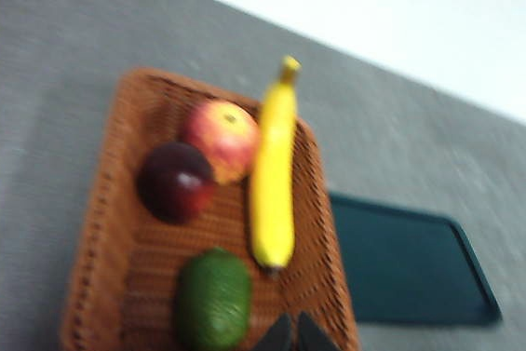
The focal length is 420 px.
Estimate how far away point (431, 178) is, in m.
0.630
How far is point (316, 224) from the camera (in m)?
0.383
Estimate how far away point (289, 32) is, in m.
0.702
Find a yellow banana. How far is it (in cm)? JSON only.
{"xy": [274, 178], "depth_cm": 39.6}
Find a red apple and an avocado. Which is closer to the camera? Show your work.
Red apple: pixel (223, 139), depth: about 36.6 cm
Avocado: pixel (211, 303), depth: about 28.6 cm
Depths: 28.6 < 36.6
Closer: avocado
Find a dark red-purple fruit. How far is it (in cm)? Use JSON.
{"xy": [174, 182], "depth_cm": 32.8}
